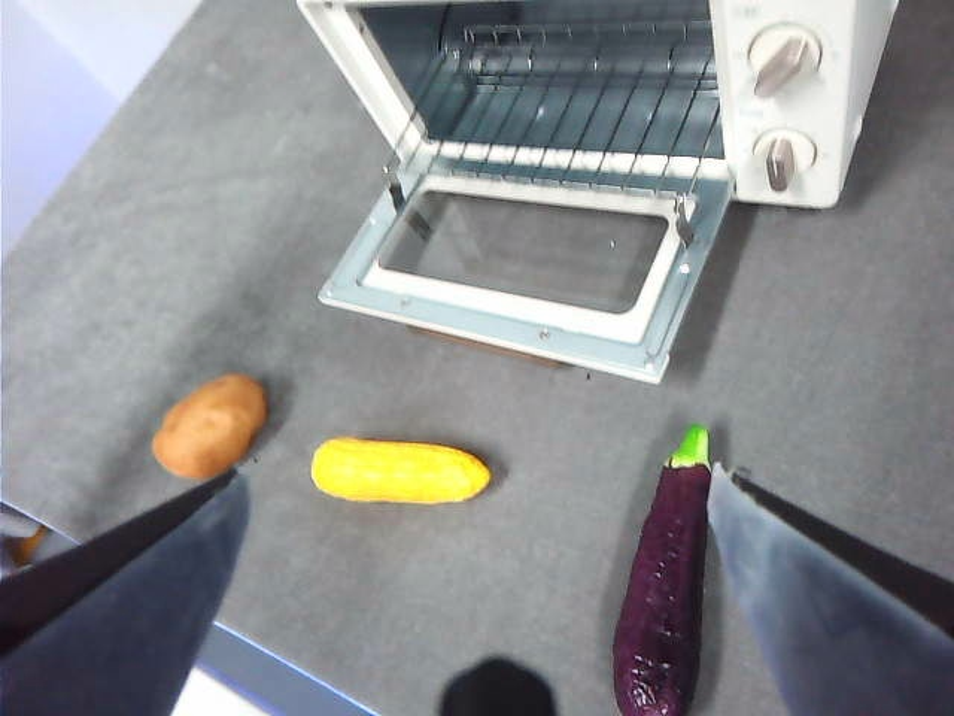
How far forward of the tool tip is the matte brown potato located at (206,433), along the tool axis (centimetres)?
34.3 cm

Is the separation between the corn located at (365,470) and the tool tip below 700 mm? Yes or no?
yes

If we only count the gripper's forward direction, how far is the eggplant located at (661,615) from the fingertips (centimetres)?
17.1 cm

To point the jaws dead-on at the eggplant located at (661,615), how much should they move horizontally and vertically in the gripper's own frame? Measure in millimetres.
right by 93 mm and down by 188 mm

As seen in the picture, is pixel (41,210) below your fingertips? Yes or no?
no

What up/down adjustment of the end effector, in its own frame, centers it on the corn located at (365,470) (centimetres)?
down by 16.8 cm

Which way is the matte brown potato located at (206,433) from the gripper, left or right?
left

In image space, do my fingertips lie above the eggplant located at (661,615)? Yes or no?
yes

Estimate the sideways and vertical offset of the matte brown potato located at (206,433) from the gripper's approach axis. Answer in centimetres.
left by 21.4 cm and down by 16.9 cm

